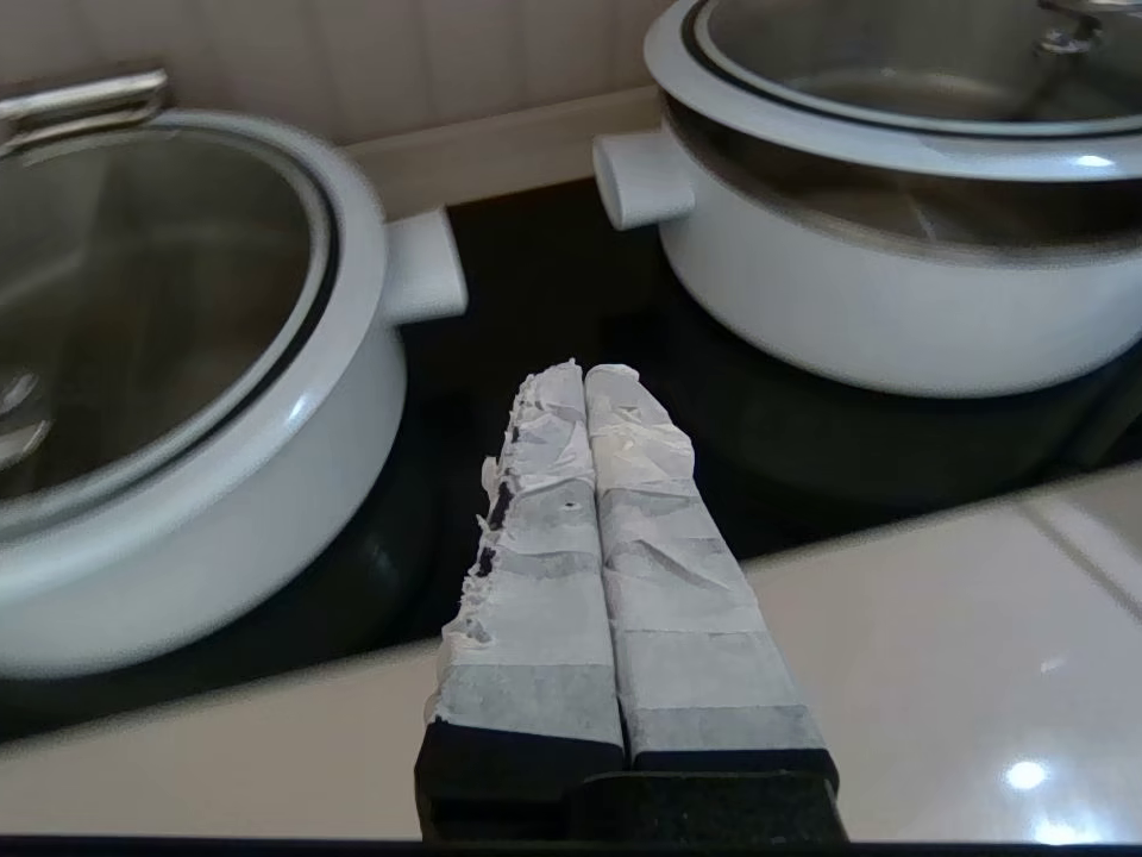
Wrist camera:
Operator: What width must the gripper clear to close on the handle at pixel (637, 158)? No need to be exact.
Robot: About 49 mm.
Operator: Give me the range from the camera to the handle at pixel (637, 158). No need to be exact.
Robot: About 454 mm.
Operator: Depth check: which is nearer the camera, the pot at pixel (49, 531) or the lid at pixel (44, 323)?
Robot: The pot.
